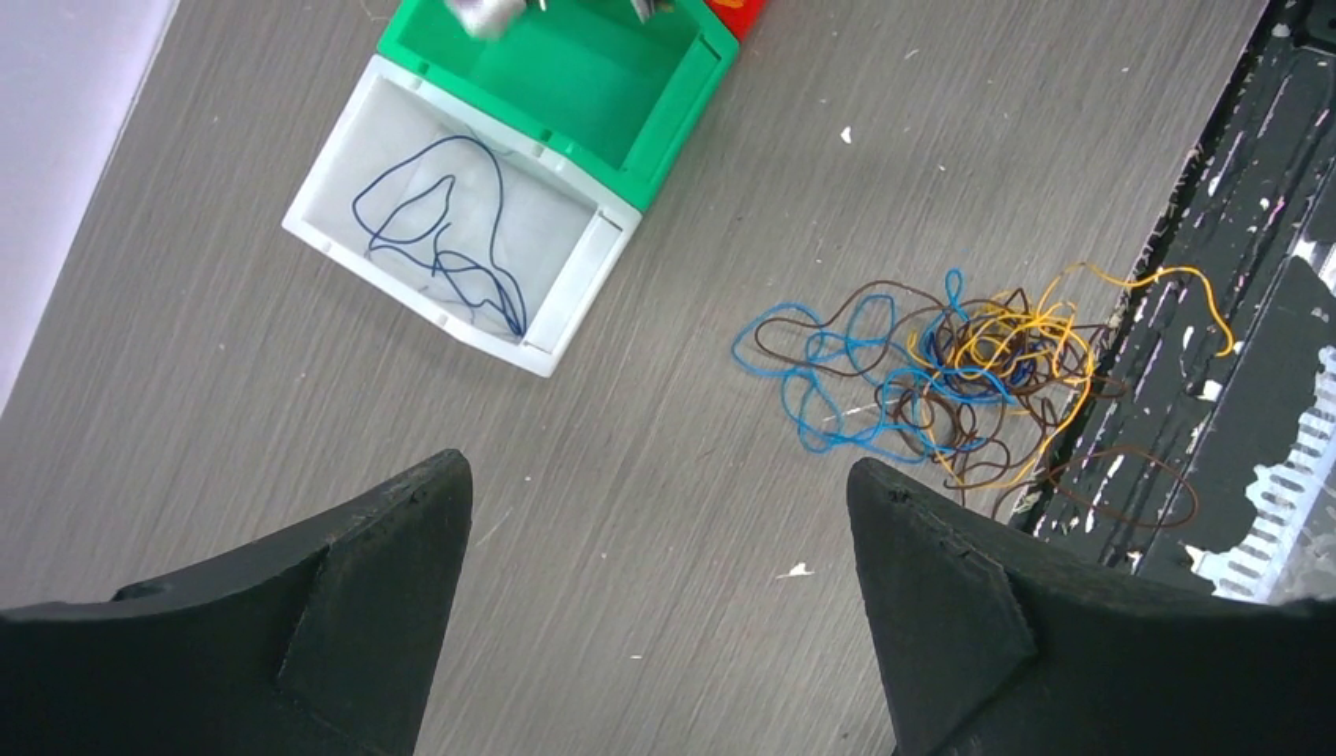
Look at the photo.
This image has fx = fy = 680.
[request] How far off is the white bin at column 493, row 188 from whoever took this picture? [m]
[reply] 0.469
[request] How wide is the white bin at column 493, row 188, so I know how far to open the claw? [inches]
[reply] 4.6
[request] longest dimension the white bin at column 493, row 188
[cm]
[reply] 18.5
